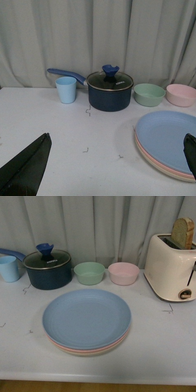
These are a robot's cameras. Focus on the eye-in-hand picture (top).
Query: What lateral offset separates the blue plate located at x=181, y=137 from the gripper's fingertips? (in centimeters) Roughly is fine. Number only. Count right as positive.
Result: +23
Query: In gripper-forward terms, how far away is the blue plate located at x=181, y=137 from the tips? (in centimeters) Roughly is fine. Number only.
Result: 27
